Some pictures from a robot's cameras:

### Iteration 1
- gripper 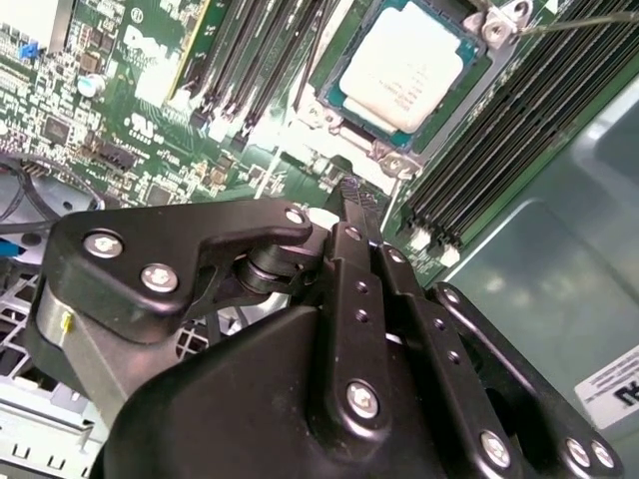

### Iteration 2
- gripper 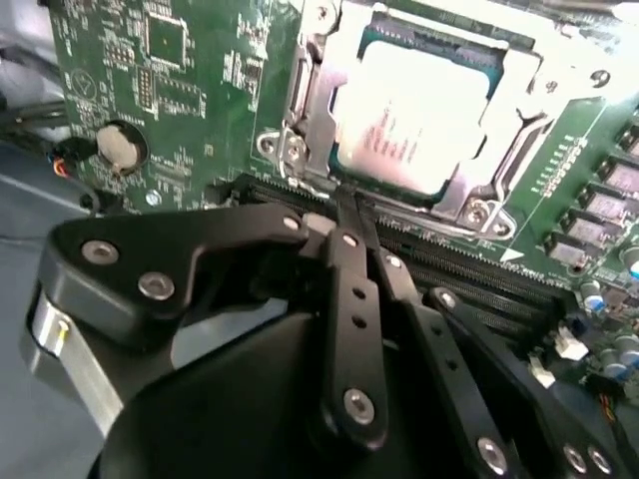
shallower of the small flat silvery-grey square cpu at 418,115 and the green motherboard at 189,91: small flat silvery-grey square cpu
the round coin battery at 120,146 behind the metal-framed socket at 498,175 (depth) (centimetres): 3.9
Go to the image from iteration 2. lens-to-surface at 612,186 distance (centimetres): 12.5
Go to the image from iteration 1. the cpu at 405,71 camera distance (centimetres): 17.1
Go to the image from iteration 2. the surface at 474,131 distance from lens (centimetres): 12.3
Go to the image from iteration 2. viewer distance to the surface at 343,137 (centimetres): 13.6
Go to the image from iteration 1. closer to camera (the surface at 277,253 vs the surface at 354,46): surface at 277,253
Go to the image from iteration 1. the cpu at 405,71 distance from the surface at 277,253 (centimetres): 11.0
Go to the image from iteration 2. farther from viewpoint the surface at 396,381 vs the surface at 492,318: surface at 492,318
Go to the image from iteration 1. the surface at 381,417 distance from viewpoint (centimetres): 6.2
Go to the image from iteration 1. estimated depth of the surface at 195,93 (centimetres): 17.6
